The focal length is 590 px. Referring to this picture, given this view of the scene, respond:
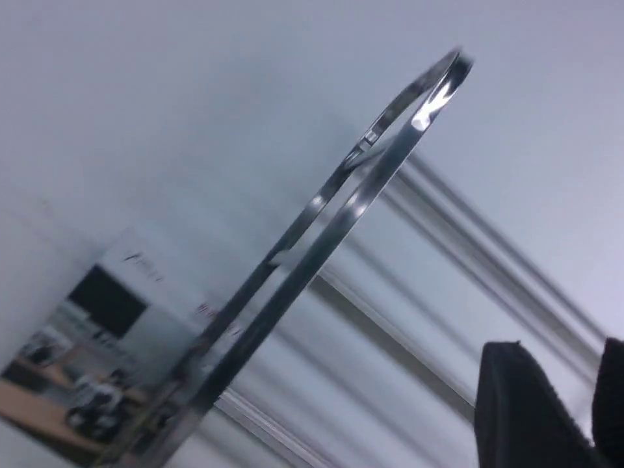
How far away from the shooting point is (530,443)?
82mm

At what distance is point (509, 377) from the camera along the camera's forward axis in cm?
9.8

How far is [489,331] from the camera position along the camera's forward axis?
50.2 centimetres

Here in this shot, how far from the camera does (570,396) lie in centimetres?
51.5
